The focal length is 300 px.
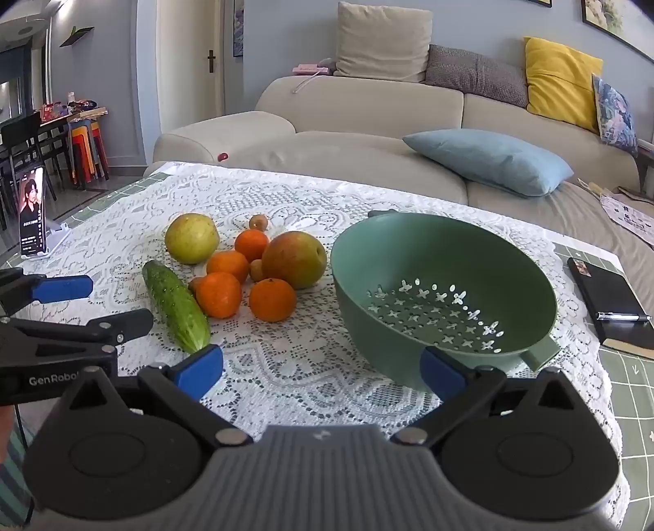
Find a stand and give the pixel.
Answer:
[59,236]

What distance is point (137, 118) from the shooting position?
188.9 cm

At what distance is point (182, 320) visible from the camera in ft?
0.801

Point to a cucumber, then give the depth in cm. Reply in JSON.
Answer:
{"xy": [176, 306], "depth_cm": 25.4}

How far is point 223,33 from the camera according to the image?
2.249 meters

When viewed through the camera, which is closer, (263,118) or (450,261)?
(450,261)

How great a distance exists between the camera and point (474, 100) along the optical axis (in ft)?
3.446

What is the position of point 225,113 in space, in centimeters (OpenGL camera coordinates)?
(-100.6, 168.8, -278.0)

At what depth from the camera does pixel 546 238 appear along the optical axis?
1.561 ft

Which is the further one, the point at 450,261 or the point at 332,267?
the point at 450,261

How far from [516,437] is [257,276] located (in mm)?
312

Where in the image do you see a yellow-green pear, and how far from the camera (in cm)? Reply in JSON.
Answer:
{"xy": [191, 238], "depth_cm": 34.2}

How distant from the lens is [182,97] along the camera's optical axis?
225.3 centimetres

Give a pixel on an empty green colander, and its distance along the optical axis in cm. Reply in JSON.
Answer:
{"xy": [442, 286], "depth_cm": 33.0}

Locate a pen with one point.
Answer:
[623, 317]

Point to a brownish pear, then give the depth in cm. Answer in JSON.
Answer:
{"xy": [294, 259], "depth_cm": 30.3}

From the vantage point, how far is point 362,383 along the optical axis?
23.8cm

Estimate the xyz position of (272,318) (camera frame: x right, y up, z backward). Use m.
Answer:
(-0.046, -0.040, -0.284)

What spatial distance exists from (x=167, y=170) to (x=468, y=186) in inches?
32.82

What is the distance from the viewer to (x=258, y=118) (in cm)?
119.4

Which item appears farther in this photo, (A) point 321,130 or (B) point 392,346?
(A) point 321,130

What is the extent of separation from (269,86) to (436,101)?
824 mm

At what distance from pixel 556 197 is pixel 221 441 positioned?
94.2cm
